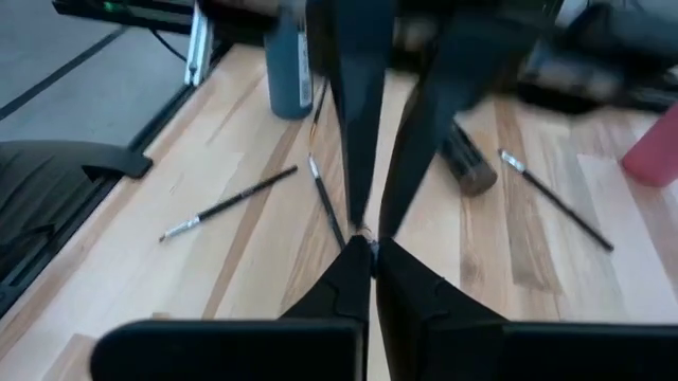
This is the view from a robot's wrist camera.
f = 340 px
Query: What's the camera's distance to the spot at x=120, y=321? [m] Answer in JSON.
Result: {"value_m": 0.244}
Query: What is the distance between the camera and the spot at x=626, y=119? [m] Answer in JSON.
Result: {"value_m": 0.433}
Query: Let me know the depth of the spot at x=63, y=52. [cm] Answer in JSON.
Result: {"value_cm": 192.8}
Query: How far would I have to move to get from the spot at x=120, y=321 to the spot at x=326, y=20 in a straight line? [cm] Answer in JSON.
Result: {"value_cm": 25.0}
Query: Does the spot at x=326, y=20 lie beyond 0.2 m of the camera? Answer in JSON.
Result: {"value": false}
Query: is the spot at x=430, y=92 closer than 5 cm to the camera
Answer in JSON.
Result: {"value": false}
